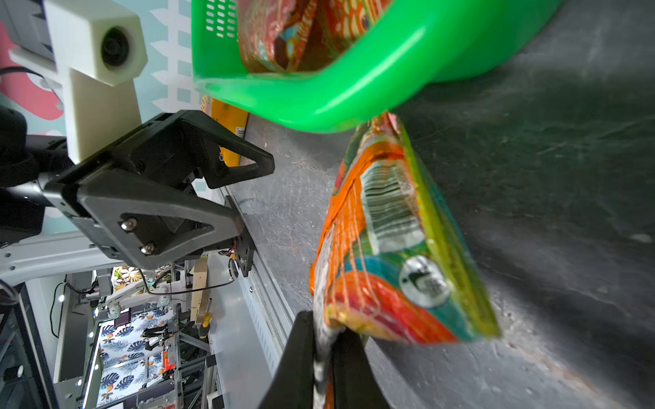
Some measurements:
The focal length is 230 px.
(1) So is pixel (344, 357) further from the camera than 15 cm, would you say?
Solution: No.
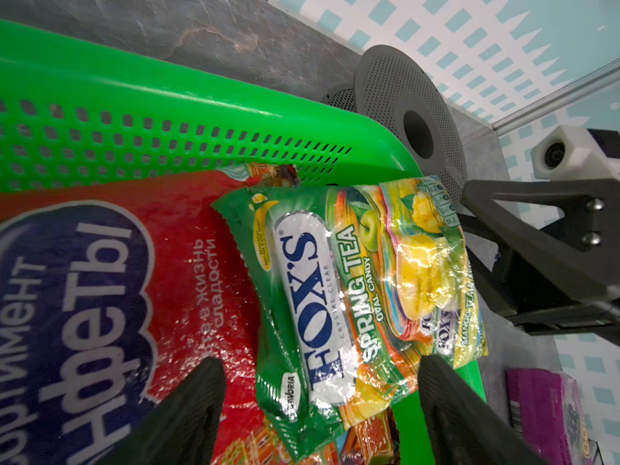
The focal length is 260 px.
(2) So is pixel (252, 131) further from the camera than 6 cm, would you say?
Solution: Yes.
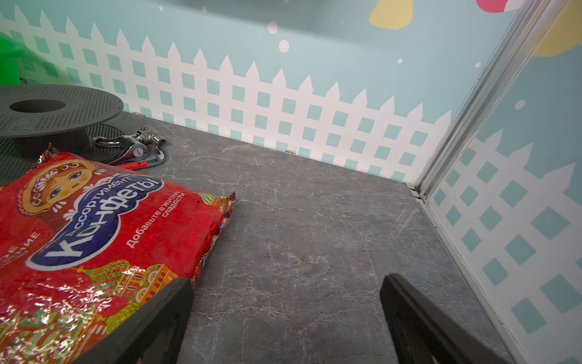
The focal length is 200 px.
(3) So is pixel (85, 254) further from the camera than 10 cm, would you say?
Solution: Yes.
